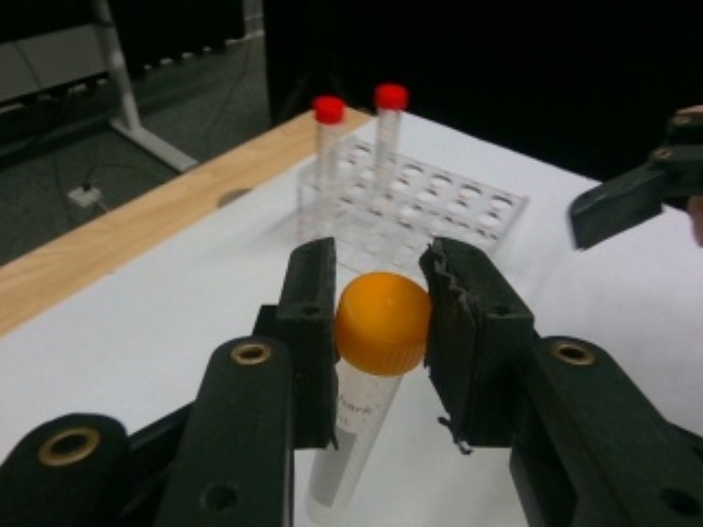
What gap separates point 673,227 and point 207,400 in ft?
1.681

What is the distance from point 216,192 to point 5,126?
173.6 cm

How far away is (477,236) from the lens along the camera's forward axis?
32.1 centimetres

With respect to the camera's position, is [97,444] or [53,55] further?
[53,55]

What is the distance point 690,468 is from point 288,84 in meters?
1.592

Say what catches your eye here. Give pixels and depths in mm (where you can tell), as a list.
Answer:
- orange cap (381,323): 89 mm
- clear plastic rack (444,203)
- white sheet (146,319): 337 mm
- clear tube (356,433)

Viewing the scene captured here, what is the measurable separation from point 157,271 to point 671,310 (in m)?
0.404

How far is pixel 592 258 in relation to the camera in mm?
417

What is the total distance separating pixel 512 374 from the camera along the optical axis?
7.6cm

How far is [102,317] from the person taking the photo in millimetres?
337

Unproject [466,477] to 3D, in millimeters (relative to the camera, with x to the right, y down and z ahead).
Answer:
(65, 121, 270)

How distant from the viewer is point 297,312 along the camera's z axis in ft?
0.251

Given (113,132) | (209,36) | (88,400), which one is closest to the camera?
(88,400)

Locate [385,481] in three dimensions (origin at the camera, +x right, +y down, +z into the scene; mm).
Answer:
(19, 122, 265)

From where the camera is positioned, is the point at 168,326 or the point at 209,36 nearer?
the point at 168,326

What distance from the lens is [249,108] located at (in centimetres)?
195.3

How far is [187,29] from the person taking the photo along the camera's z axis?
2212mm

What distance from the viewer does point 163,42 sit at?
2.146 meters
